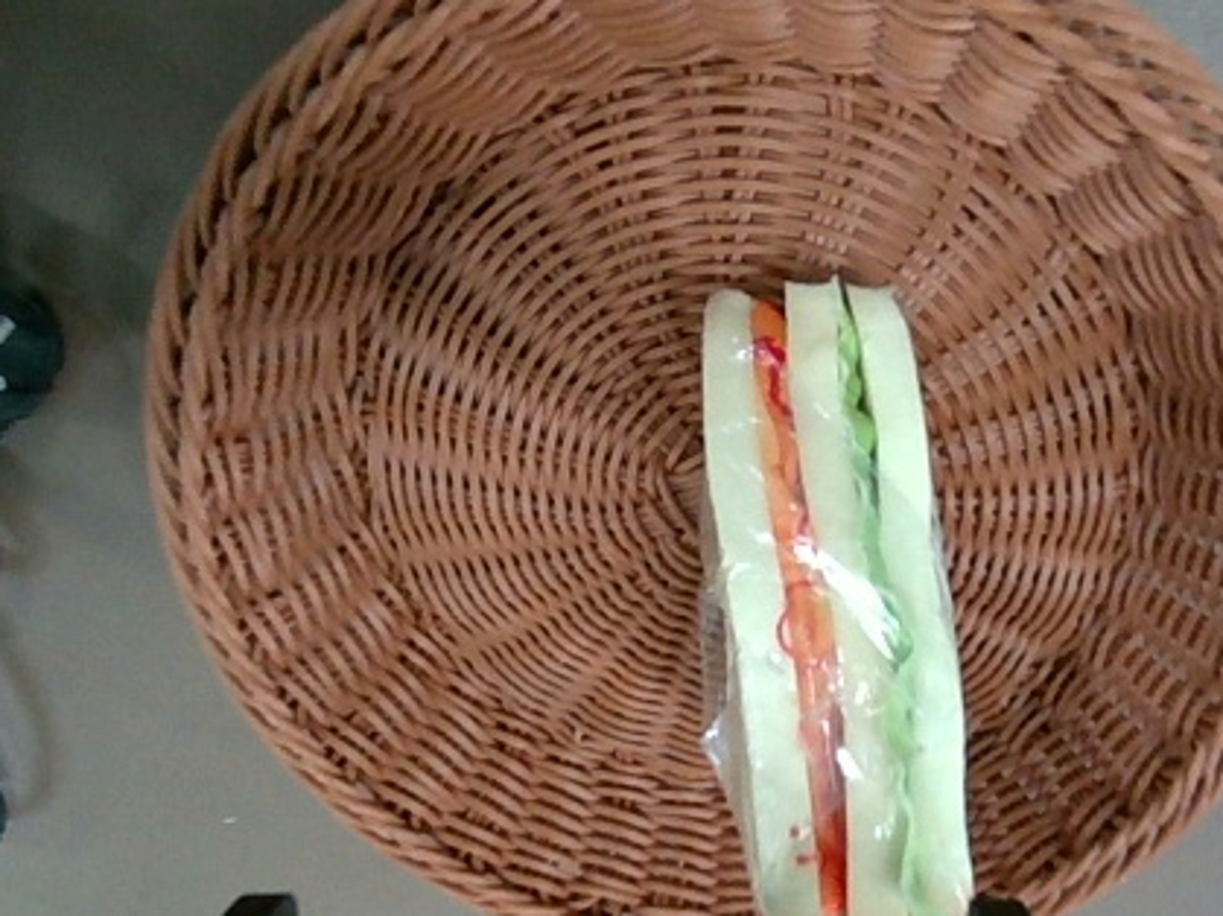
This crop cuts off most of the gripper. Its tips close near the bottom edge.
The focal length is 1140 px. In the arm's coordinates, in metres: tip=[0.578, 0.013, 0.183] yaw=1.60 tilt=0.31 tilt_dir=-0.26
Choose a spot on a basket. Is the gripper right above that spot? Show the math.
Basket: pixel (372, 415)
Going straight down, the gripper lands at: (708, 582)
Gap right in the picture ≈ -0.102 m
Gap up in the picture ≈ 0.011 m
Picture right, in the arm's axes = (cos(yaw), sin(yaw)) = (cos(1.60), sin(1.60)) = (-0.029, 1.000)
Picture up, in the arm's axes = (-sin(yaw), cos(yaw)) = (-1.000, -0.029)
Move = gap right × picture right + gap up × picture up = -0.102 × (-0.029, 1.000) + 0.011 × (-1.000, -0.029) = (-0.008, -0.102) m
Goal = tip + move = (0.578, 0.013) + (-0.008, -0.102) = (0.570, -0.089) m
Distance to move = √((-0.008)² + (-0.102)²) = 0.102 m
Lined up (within 0.02 m)? 0.102 ≥ 0.02, so no
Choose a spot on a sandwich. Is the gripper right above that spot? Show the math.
Sandwich: pixel (830, 622)
Going straight down, the gripper lands at: (708, 582)
Gap right in the picture ≈ 0.028 m
Gap up in the picture ≈ -0.005 m
Picture right, in the arm's axes = (cos(yaw), sin(yaw)) = (cos(1.60), sin(1.60)) = (-0.029, 1.000)
Picture up, in the arm's axes = (-sin(yaw), cos(yaw)) = (-1.000, -0.029)
Move = gap right × picture right + gap up × picture up = 0.028 × (-0.029, 1.000) + (-0.005) × (-1.000, -0.029) = (0.004, 0.028) m
Goal = tip + move = (0.578, 0.013) + (0.004, 0.028) = (0.582, 0.041) m
Distance to move = √(0.004² + 0.028²) = 0.028 m
Lined up (within 0.02 m)? 0.028 ≥ 0.02, so no
